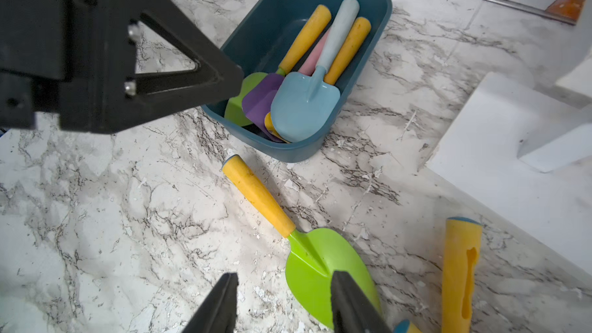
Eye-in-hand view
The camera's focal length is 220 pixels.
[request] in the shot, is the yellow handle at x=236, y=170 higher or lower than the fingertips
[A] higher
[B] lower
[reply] A
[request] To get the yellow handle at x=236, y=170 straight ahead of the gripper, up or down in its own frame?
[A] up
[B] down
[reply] B
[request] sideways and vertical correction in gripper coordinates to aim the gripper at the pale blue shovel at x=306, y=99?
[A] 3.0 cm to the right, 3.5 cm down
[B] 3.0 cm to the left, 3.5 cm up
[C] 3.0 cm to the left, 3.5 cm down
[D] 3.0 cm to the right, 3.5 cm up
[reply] D
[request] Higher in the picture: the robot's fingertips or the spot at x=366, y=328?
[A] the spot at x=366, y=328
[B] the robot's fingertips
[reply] B
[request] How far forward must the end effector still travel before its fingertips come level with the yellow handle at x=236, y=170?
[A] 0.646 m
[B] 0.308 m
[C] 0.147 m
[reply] C
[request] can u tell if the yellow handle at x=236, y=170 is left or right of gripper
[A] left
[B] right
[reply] A
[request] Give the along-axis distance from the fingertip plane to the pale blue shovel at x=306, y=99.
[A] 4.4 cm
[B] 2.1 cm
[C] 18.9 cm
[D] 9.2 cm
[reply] C
